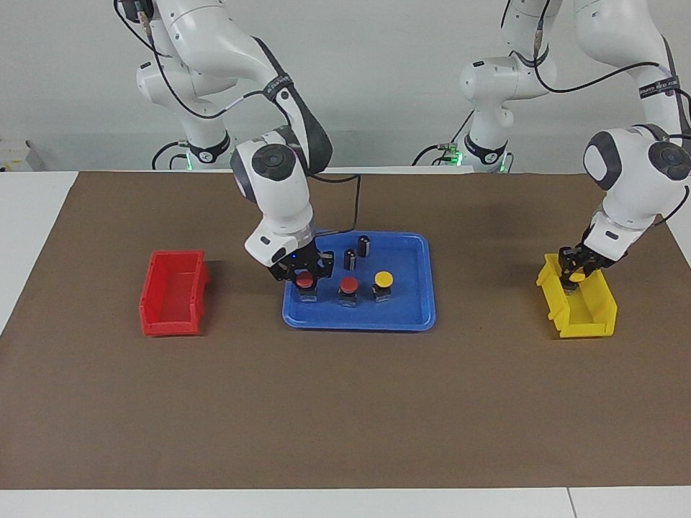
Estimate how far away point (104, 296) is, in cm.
100.2
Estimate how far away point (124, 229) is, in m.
1.113
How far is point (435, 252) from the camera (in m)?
1.089
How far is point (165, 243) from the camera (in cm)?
108.8
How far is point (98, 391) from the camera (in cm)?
88.0
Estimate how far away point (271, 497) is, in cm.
77.4
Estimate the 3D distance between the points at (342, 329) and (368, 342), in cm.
6.2
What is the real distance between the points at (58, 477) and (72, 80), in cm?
146.1
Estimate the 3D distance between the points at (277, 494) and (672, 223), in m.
1.163
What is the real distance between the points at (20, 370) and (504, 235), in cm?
112.5
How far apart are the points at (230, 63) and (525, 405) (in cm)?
83.8
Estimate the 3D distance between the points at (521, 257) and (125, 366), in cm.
92.7
